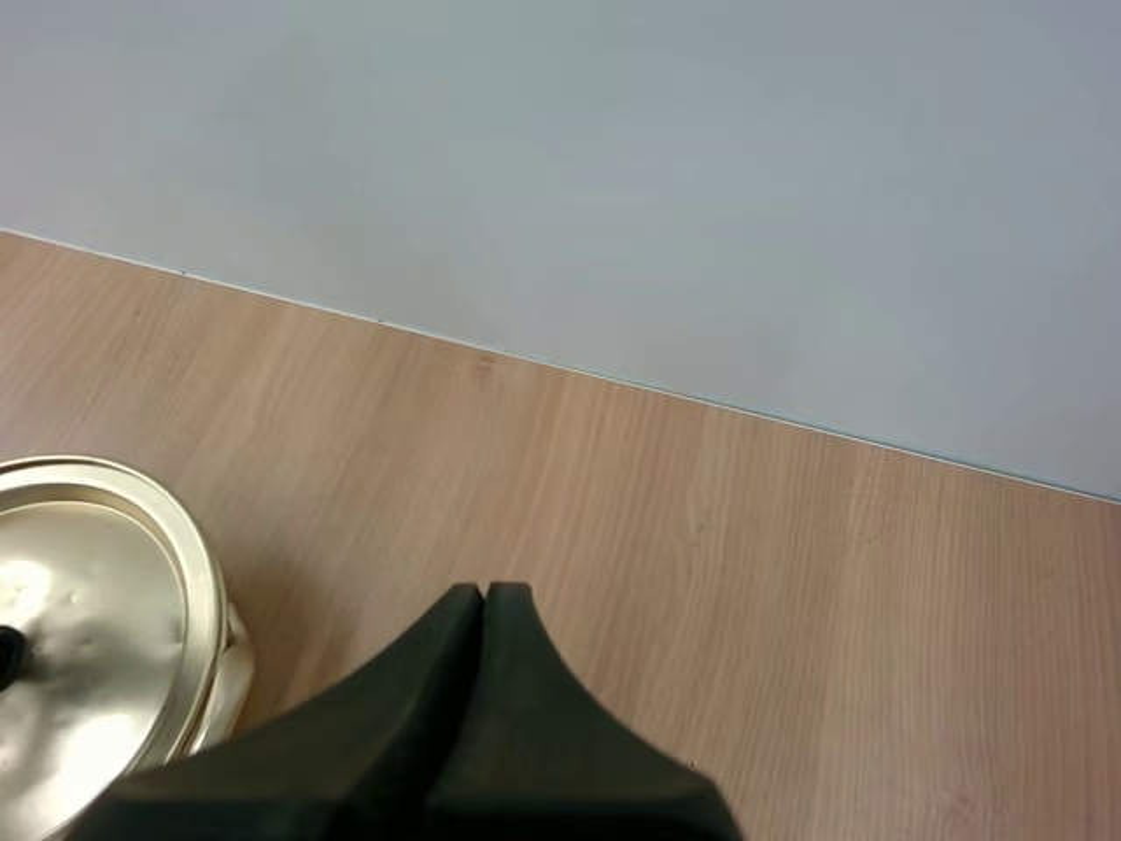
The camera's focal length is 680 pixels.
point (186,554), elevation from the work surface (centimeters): 7.4
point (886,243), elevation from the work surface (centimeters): 14.0
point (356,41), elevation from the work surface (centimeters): 18.6
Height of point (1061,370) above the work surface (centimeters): 8.9
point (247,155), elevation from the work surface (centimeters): 11.9
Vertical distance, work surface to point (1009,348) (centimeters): 9.6
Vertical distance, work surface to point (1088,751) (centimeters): 0.0
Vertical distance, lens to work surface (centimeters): 33.5
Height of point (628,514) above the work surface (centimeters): 0.0
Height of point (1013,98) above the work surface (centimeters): 20.2
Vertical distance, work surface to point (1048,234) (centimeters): 15.7
